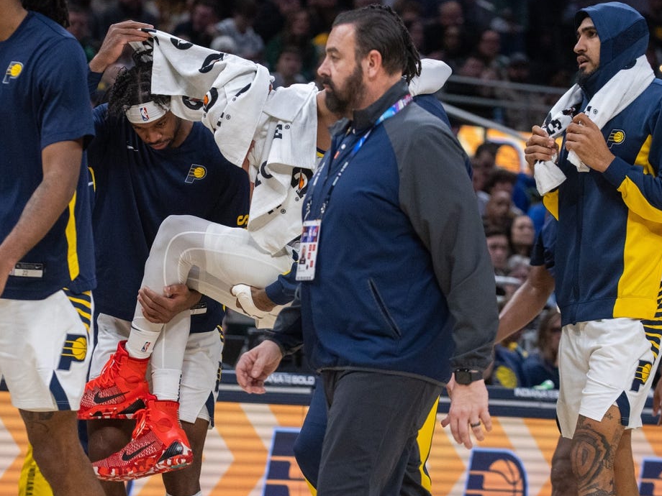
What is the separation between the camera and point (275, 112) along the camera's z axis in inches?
344

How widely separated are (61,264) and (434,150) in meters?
1.69

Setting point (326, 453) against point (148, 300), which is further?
point (148, 300)

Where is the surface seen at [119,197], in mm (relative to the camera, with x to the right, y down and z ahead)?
(-893, -214, 9417)

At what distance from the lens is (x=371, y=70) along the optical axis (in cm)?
690

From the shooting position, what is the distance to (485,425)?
6480 millimetres

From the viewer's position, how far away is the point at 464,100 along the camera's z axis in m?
24.6

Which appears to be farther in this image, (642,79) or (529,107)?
(529,107)

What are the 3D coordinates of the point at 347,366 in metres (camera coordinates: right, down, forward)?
(0.05, 0.35, 6.61)

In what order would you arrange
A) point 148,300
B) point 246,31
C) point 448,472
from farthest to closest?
point 246,31 → point 448,472 → point 148,300

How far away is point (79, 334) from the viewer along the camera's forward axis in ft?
25.3

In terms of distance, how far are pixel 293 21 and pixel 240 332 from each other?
32.6 feet

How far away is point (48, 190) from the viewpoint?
7210 mm

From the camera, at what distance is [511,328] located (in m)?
10.5

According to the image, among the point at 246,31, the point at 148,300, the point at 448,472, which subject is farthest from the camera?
the point at 246,31

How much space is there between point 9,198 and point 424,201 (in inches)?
65.7

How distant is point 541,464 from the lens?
40.2 ft

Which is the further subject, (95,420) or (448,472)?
(448,472)

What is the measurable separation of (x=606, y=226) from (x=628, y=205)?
234mm

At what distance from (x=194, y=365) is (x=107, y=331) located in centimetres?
40

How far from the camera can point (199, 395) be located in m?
9.49

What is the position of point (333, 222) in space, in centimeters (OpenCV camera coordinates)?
(1, -8, 674)

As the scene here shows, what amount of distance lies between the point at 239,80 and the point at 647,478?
455 centimetres
